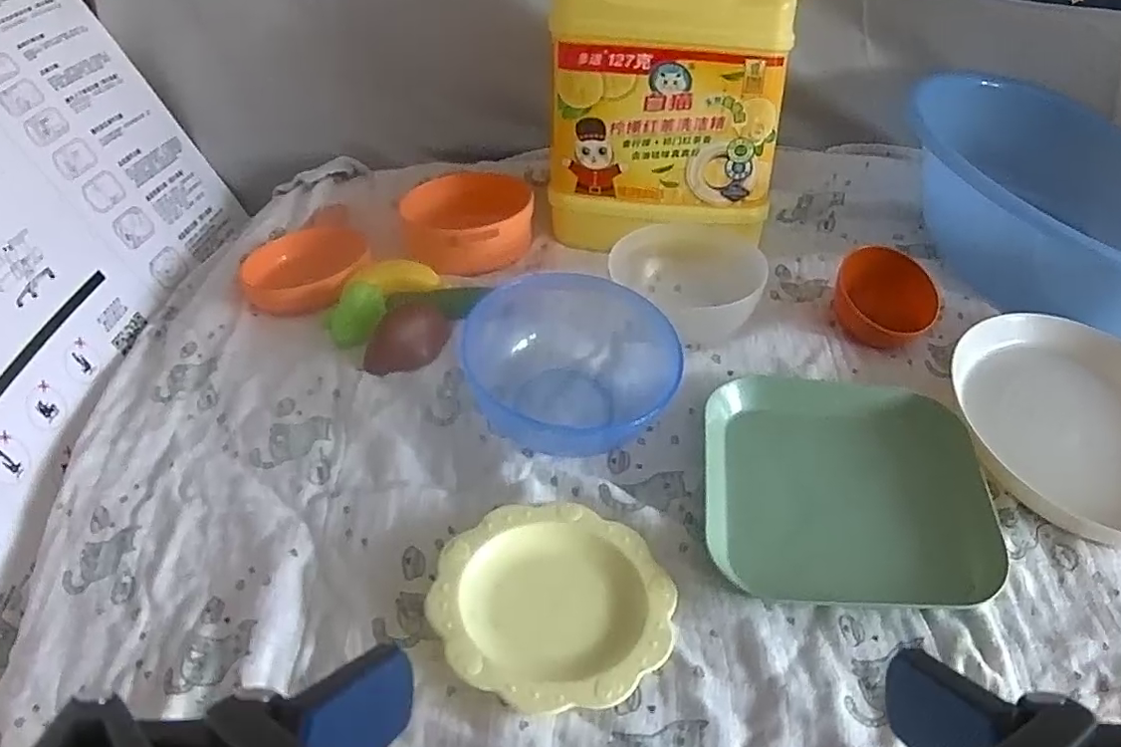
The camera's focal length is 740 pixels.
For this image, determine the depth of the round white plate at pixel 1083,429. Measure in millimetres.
396 millimetres
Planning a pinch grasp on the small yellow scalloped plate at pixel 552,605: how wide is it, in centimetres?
10.0 centimetres
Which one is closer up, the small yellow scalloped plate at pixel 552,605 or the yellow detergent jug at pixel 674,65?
the small yellow scalloped plate
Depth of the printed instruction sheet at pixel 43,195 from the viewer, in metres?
0.392 metres
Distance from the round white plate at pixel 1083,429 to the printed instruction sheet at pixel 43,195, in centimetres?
74.7 centimetres
